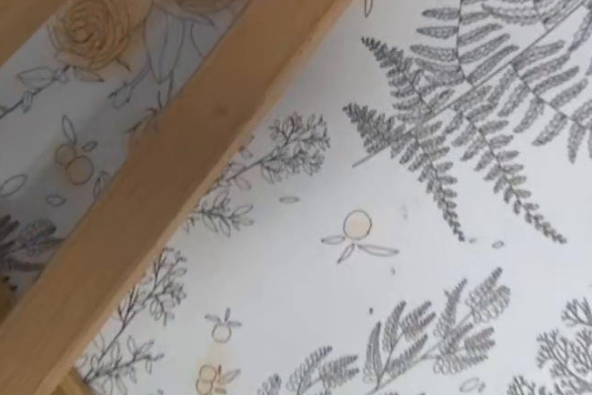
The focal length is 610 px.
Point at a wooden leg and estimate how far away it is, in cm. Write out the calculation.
Position in the image: (10, 378)
Edge pixels: (178, 95), (239, 142)
Apparent size = √((239 - 178)² + (142 - 95)²) = 77 px
True size ≈ 1.9 cm
Depth = focal length × true size / apparent size = 610 × 1.9 / 77 = 15.1 cm
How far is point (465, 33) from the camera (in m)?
0.175
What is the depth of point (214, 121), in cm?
15.3
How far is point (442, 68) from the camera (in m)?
0.176
